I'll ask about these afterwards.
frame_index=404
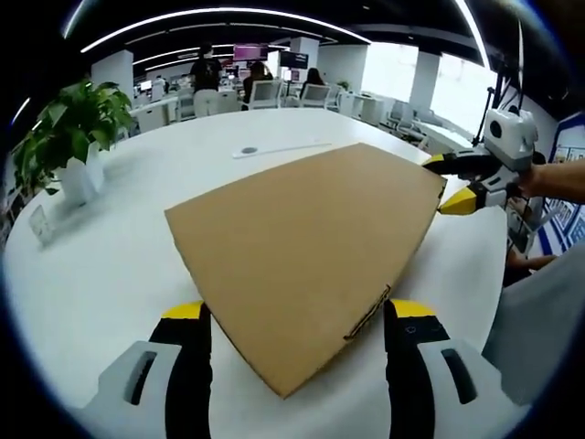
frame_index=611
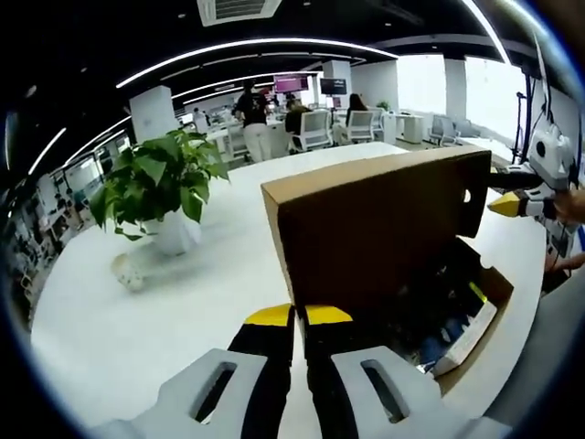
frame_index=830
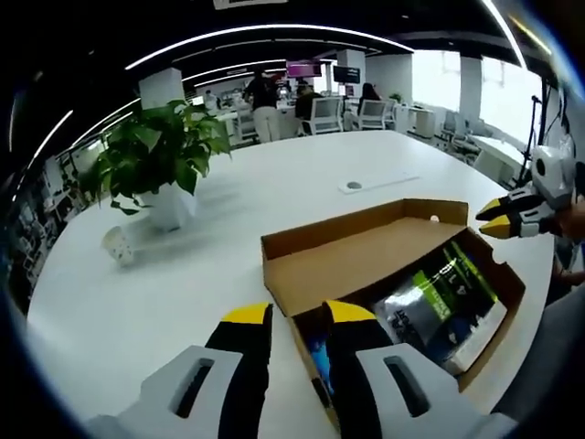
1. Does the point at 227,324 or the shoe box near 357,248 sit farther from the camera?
I'd go with the shoe box near 357,248.
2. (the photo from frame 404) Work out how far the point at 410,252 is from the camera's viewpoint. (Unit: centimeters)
11.3 cm.
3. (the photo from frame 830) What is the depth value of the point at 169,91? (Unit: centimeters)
Close to 338.0 cm.
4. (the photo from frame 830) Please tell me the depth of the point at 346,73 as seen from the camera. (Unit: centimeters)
I'd say 291.2 cm.
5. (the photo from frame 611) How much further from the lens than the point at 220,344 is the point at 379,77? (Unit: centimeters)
436.7 cm.
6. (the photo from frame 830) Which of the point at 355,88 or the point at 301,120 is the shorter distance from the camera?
Going with the point at 301,120.
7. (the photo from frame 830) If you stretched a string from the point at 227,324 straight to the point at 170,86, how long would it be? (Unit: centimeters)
About 577.5 cm, straight-line.
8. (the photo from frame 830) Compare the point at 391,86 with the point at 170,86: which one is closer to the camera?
Going with the point at 170,86.
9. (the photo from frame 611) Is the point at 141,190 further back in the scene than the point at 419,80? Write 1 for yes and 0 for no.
0
